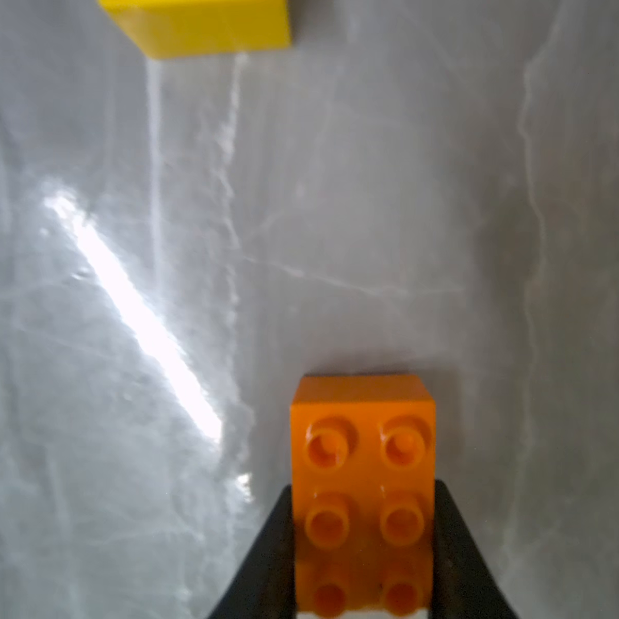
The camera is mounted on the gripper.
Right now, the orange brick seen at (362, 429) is 32 mm from the gripper tips.
